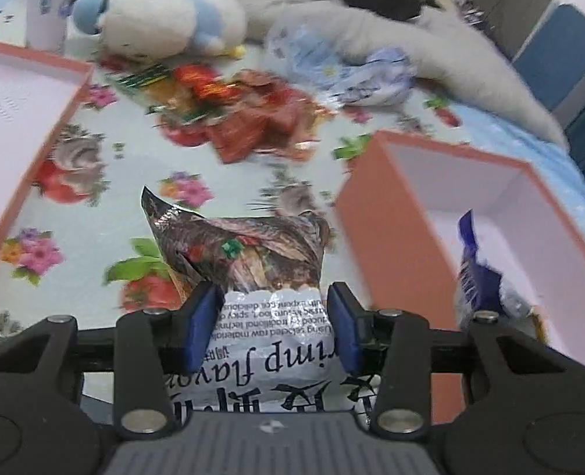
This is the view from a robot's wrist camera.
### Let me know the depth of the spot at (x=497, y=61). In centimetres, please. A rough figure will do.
104 cm

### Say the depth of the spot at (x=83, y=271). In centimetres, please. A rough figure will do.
34 cm

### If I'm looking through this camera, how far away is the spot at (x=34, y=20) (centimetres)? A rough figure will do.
42 cm

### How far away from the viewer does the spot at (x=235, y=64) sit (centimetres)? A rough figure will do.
65 cm

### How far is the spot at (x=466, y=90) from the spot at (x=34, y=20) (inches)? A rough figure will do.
34 in

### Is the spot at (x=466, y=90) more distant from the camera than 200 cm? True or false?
false

